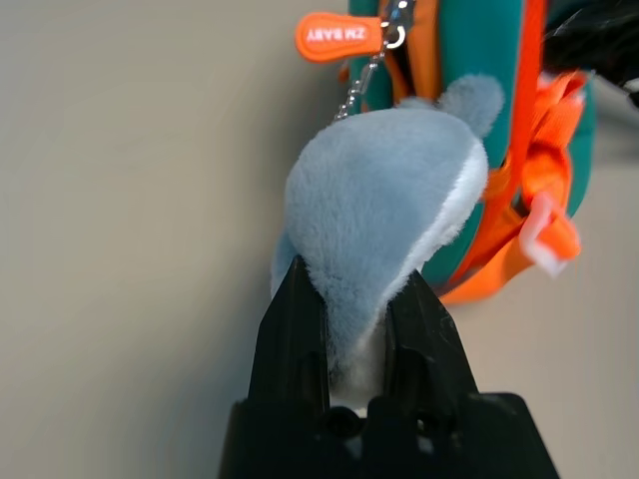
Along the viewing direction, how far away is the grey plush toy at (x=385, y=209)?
102 millimetres
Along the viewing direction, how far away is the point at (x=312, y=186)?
113 millimetres
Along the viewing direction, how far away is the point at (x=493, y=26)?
126 millimetres
